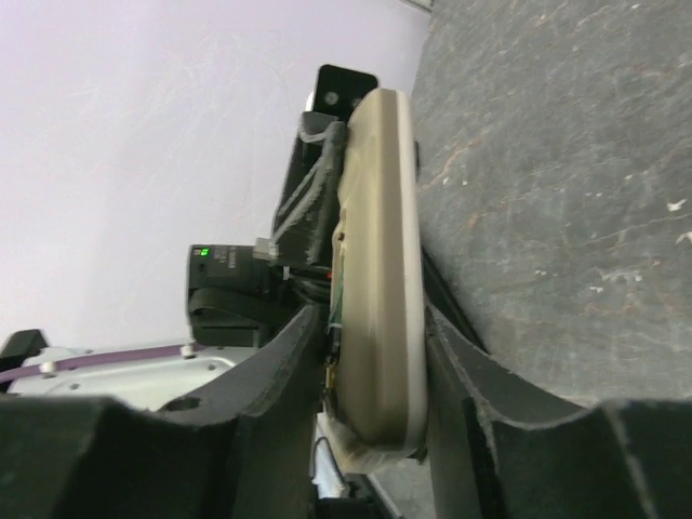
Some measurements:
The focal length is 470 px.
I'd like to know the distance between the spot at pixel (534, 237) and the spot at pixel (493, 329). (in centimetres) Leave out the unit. 9.4
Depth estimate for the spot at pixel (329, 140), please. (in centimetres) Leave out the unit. 17.8
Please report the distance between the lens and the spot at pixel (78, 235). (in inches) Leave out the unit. 27.7
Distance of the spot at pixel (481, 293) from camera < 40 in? Yes
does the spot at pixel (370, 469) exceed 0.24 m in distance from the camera No
